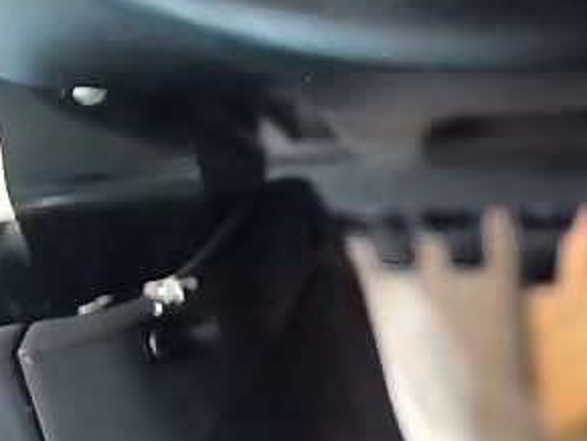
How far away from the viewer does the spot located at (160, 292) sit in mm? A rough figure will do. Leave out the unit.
60
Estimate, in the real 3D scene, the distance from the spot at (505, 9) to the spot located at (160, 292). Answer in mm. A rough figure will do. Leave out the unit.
40
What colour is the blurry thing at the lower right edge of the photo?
It is orange.
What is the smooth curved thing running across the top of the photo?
It is a dark, bluish, glossy-looking surface that is too blurry to name for certain.
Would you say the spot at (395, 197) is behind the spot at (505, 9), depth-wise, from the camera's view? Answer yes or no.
yes
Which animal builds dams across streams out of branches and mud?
The beaver builds dams out of branches and mud.
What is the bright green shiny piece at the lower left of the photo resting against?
The shiny piece isn't green but silvery white, and it is against a dark surface.
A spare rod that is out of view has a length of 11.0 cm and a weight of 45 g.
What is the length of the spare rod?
The spare rod is 11.0 cm long.
